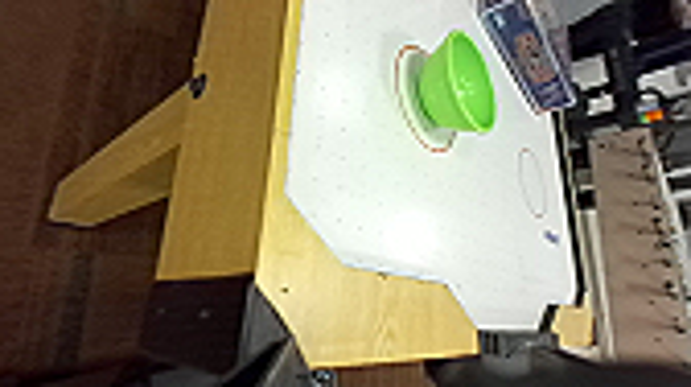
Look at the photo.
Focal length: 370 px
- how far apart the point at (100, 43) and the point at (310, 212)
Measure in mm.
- 957 mm
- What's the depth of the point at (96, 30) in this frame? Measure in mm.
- 921 mm
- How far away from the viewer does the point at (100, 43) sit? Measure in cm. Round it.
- 92 cm
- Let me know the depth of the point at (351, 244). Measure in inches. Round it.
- 11 in
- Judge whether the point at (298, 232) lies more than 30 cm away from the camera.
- no
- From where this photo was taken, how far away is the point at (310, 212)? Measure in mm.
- 264 mm
